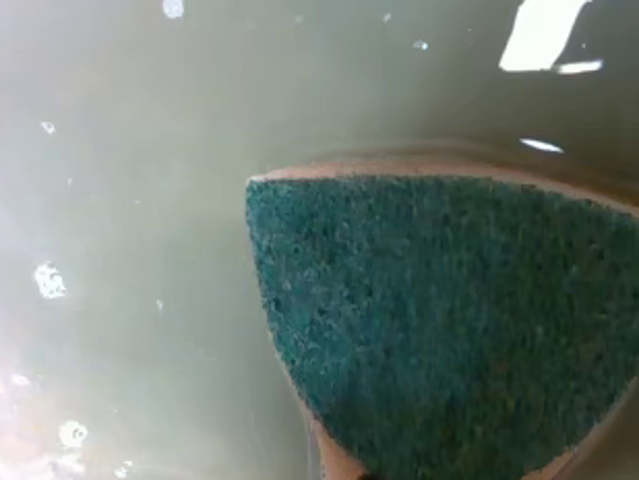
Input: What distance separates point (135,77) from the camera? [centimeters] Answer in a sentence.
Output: Point (135,77) sits about 11 centimeters away.
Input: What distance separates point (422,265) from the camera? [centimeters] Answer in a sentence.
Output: Point (422,265) sits about 8 centimeters away.
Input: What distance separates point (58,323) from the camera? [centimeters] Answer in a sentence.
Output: Point (58,323) sits about 12 centimeters away.
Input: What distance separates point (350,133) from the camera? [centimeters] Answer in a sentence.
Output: Point (350,133) sits about 10 centimeters away.
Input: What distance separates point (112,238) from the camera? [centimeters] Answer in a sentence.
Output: Point (112,238) sits about 11 centimeters away.
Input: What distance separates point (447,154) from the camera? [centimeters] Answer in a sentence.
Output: Point (447,154) sits about 10 centimeters away.
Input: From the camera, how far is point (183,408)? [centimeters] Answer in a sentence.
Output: It's 12 centimeters away.
